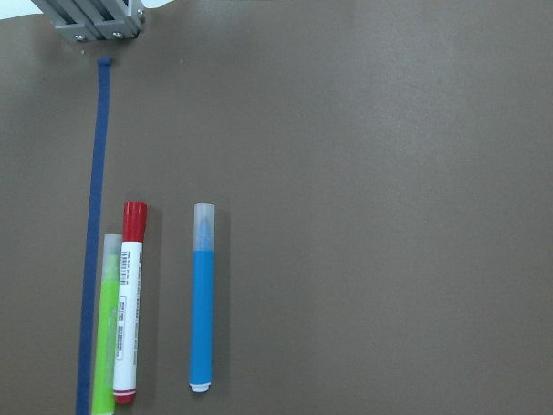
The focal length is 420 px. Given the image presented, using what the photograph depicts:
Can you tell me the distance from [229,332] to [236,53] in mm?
223

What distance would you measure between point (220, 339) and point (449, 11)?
12.32 inches

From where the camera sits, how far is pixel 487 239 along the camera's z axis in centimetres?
30.2

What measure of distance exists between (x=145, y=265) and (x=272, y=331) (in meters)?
0.11

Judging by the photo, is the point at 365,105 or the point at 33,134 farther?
the point at 33,134

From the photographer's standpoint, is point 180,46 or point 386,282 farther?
point 180,46

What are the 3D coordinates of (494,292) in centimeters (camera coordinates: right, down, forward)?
(15.2, 5.9, 29.5)

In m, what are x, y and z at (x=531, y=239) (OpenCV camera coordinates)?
(0.181, 0.023, 0.299)

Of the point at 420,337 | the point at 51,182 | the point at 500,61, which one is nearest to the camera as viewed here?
the point at 420,337

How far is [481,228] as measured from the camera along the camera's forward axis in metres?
0.30

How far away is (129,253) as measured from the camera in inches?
12.43

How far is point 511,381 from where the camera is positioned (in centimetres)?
28.3

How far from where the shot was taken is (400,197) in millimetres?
314

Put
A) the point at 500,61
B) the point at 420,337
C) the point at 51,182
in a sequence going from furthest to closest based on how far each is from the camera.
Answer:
the point at 51,182 → the point at 500,61 → the point at 420,337

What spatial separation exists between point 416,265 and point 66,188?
0.28 meters

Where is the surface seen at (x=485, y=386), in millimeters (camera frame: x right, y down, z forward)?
(141, 121, 284)

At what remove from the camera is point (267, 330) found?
1.005 feet

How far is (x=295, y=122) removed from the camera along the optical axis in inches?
13.12

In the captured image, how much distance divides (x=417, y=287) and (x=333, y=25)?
218 mm

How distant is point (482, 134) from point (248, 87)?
0.18m

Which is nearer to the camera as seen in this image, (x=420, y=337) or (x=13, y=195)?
(x=420, y=337)

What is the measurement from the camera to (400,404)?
28.8 centimetres

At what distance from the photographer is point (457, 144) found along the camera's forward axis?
31.7 cm
